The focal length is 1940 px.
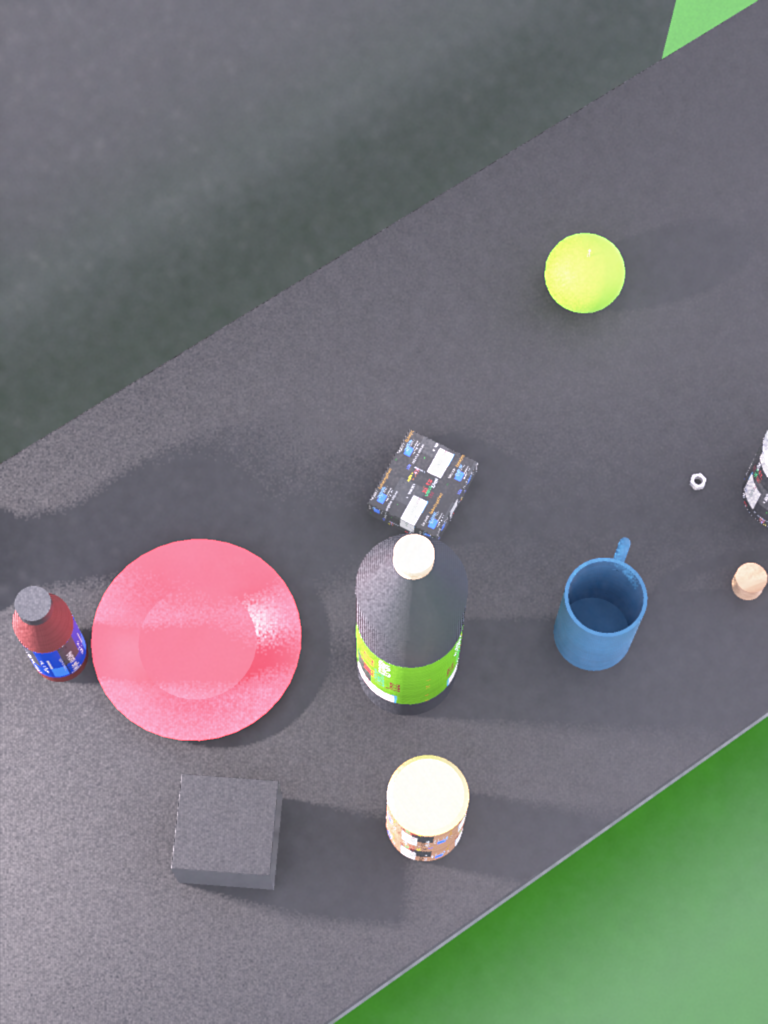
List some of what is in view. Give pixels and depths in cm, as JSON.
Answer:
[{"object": "box", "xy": [227, 831], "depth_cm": 161.1}, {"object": "plate", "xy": [196, 639], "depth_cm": 173.6}]

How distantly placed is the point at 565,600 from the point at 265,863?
33.4 cm

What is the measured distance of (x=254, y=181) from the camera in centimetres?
199.7

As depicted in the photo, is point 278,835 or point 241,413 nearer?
point 278,835

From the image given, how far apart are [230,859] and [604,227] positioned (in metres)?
0.718

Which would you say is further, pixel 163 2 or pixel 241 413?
pixel 241 413

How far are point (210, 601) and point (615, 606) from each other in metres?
0.365

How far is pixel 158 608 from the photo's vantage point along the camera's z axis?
68.74 inches

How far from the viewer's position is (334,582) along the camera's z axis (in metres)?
1.760

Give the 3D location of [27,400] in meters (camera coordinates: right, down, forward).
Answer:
(-0.384, -0.120, 2.092)

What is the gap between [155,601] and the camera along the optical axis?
1748mm

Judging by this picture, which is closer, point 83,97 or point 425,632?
point 425,632

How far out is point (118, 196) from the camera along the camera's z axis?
1858 millimetres

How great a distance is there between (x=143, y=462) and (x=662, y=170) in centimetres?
58.6

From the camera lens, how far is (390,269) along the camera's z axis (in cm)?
187.1

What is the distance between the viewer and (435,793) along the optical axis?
156.9 centimetres

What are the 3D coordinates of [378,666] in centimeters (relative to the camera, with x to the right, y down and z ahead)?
(-0.5, 12.7, 159.8)

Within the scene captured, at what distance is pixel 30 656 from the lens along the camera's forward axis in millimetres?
1669
